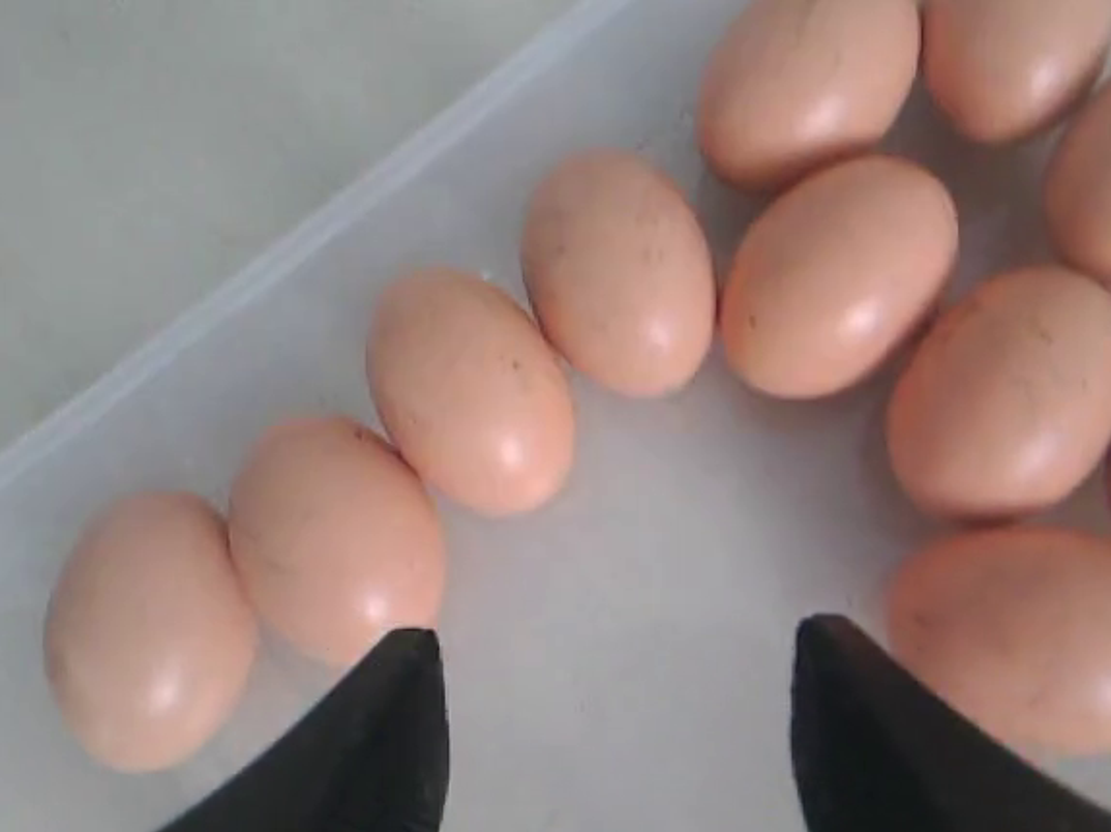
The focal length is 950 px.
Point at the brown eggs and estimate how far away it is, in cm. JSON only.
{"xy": [837, 275], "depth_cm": 19.0}
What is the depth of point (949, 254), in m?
0.194
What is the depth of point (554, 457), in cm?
19.9
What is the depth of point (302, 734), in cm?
9.0
